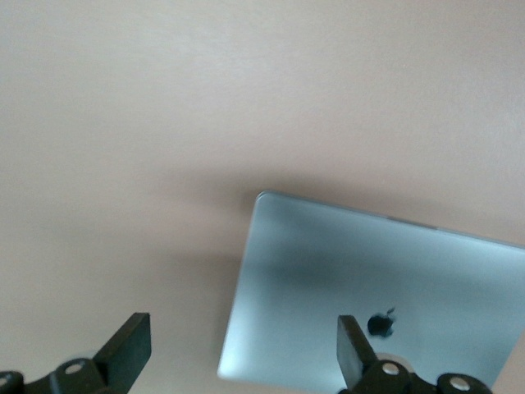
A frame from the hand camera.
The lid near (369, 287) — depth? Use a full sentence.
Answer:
Relative to the camera, the lid near (369, 287) sits at a depth of 0.321 m.
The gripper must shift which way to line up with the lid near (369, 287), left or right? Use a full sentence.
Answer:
To bring the tool in line with the lid near (369, 287), nudge it right.
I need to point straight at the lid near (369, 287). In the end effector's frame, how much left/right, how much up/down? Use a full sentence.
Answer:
To line the gripper up with the lid near (369, 287) in its own frame, it should move 0.116 m to the right and 0.039 m down.
